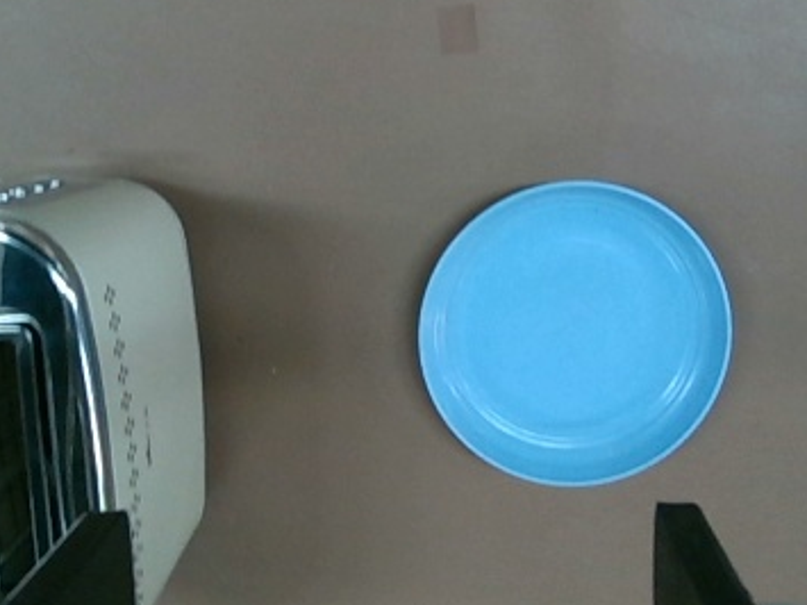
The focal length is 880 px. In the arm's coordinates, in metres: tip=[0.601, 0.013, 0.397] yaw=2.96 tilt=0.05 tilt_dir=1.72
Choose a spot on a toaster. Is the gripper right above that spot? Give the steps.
Toaster: at (142, 390)
Where the gripper would land: (429, 207)
Offset right in the picture ≈ -0.146 m
Offset up in the picture ≈ -0.073 m
Picture right, in the arm's axes = (cos(yaw), sin(yaw)) = (cos(2.96), sin(2.96)) = (-0.984, 0.181)
Picture up, in the arm's axes = (-sin(yaw), cos(yaw)) = (-0.181, -0.984)
Move = offset right · picture right + offset up · picture up = -0.146 · (-0.984, 0.181) + (-0.073) · (-0.181, -0.984) = (0.157, 0.045) m
New position = tip + move = (0.601, 0.013) + (0.157, 0.045) = (0.758, 0.058) m
Distance to move = √(0.157² + 0.045²) = 0.163 m
Lined up (within 0.02 m)? 0.163 ≥ 0.02, so no
